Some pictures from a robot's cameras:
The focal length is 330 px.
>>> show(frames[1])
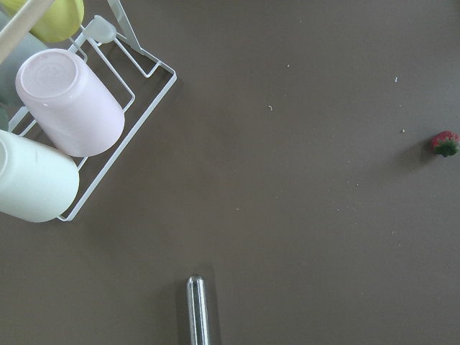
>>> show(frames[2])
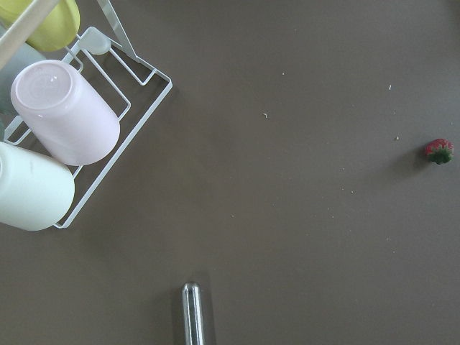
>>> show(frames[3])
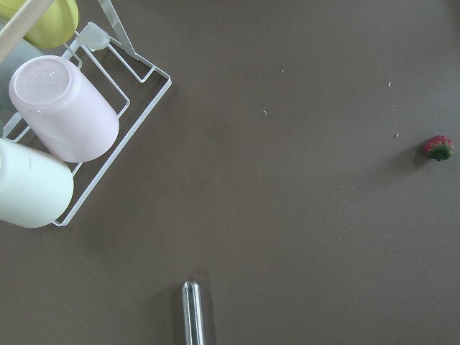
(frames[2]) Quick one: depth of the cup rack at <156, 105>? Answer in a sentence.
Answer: From where the picture was taken, the cup rack at <156, 105> is about 430 mm away.
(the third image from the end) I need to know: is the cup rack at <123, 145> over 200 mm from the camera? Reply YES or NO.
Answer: YES.
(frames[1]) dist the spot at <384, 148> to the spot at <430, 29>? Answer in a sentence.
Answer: The spot at <384, 148> and the spot at <430, 29> are 186 mm apart.
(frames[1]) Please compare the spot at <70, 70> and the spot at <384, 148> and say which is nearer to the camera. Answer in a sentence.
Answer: Comparing the spot at <70, 70> with the spot at <384, 148>, the nearer to the camera is the spot at <70, 70>.
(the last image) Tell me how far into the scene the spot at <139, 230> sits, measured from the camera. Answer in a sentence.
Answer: The distance between the lens and the spot at <139, 230> is 408 mm.
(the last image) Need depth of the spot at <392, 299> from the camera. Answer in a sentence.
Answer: The camera is separated from the spot at <392, 299> by 410 mm.
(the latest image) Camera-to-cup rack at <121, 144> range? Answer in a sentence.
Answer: Along the camera's viewing axis, the cup rack at <121, 144> is 418 mm out.
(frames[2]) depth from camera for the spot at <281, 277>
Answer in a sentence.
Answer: In camera coordinates, the spot at <281, 277> has a depth of 409 mm.
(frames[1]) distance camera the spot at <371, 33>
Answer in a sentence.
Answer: The distance between the lens and the spot at <371, 33> is 456 mm.
